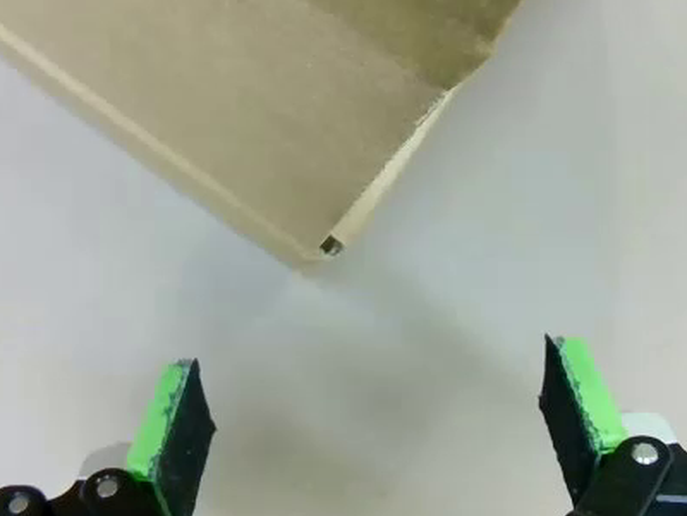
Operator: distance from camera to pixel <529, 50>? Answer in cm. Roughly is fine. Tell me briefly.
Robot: The camera sees pixel <529, 50> at a depth of 27 cm.
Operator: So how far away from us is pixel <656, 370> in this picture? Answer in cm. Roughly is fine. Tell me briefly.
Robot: The camera sees pixel <656, 370> at a depth of 27 cm.
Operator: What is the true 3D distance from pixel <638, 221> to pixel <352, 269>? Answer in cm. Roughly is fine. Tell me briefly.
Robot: From pixel <638, 221> to pixel <352, 269> it is 14 cm.
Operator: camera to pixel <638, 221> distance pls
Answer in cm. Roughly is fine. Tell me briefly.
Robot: The distance between the lens and pixel <638, 221> is 27 cm.
